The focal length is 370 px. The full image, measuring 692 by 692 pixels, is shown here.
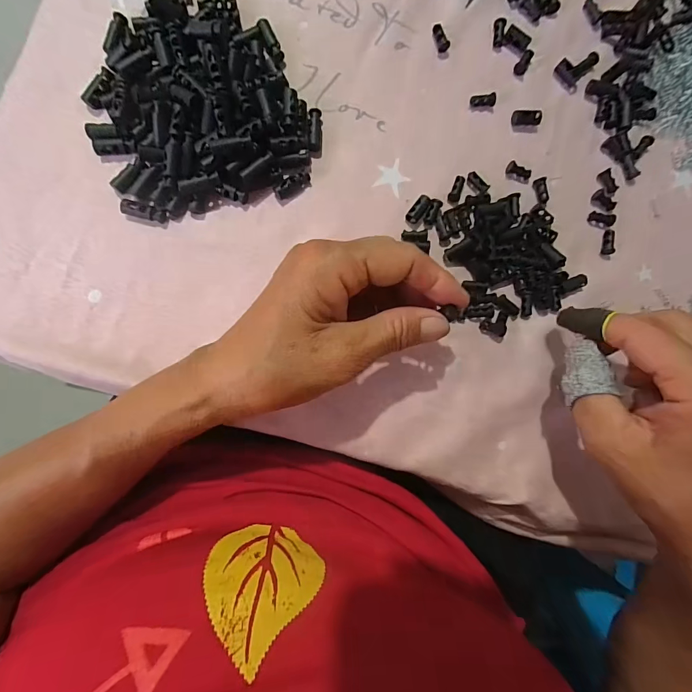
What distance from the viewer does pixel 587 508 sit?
0.26 m

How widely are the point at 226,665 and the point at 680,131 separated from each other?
1.363ft

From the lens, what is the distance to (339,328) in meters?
0.17

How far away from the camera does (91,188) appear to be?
22.5cm

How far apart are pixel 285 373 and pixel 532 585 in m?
0.62

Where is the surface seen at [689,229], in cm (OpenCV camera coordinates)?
(25.0, -8.5, 27.0)

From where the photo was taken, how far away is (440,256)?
249mm

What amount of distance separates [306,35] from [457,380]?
0.825 feet

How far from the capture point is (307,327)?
16.8 centimetres

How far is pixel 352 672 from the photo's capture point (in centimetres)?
13.7

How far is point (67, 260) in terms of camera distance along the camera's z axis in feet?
0.74

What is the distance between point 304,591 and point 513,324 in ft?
0.67

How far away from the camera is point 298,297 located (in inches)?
6.51

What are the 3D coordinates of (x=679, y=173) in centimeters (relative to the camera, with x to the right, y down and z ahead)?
(24.3, -12.6, 27.0)

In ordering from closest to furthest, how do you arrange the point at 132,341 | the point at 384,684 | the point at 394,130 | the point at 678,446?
the point at 384,684
the point at 678,446
the point at 132,341
the point at 394,130

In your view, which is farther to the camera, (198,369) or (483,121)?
(483,121)

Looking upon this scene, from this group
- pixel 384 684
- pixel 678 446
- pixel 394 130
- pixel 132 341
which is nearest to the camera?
pixel 384 684

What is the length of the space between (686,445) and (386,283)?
158 millimetres

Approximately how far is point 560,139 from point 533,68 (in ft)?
0.17

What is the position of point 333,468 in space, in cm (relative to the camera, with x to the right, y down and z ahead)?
(-0.9, 8.4, 25.4)

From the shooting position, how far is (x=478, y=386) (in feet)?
0.82

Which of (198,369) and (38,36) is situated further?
(38,36)

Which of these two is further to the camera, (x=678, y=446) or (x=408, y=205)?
(x=408, y=205)
